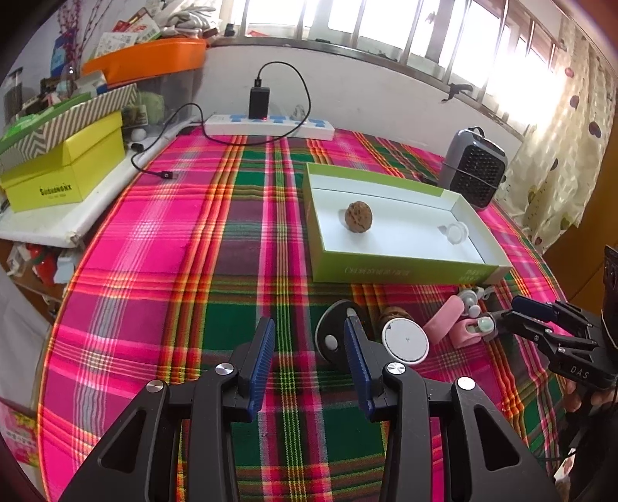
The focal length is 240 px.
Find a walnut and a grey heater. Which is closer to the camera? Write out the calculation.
Walnut: at (358, 216), depth ≈ 22.4 cm
Grey heater: at (473, 170), depth ≈ 29.7 cm
Depths: 22.4 < 29.7
Answer: walnut
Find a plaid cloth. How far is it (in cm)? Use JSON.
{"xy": [192, 270], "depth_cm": 17.7}
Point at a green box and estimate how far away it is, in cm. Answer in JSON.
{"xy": [401, 266], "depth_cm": 18.1}
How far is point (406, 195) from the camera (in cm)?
29.5
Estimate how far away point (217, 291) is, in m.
0.169
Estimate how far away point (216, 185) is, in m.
0.258
